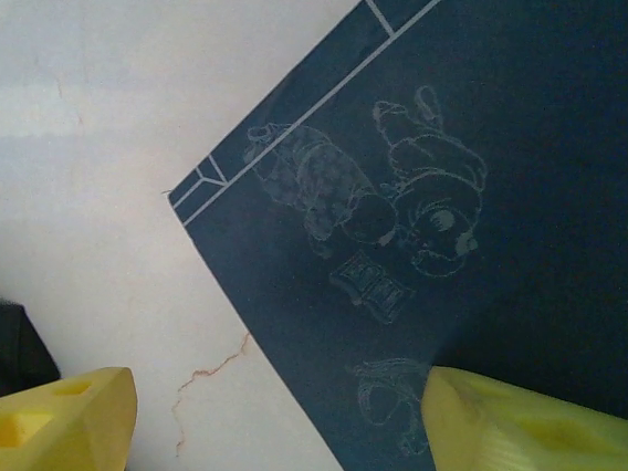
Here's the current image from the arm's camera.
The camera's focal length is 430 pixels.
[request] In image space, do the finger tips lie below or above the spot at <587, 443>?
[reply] Above.
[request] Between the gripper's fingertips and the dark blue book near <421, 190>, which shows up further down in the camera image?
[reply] The gripper's fingertips.
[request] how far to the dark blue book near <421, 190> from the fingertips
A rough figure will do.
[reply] Approximately 5 centimeters.
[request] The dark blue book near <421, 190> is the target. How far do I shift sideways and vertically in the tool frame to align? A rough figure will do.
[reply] Right: 3 centimeters / up: 4 centimeters.
